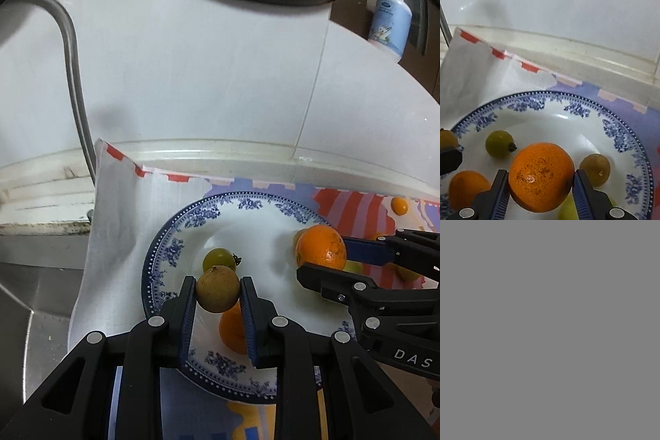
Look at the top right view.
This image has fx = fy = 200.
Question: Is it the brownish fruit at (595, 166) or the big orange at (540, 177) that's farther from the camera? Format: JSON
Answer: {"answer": "brownish fruit"}

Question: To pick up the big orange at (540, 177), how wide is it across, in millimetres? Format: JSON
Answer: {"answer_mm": 36}

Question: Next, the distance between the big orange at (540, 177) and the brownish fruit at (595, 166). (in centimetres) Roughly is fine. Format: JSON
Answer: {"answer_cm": 7}

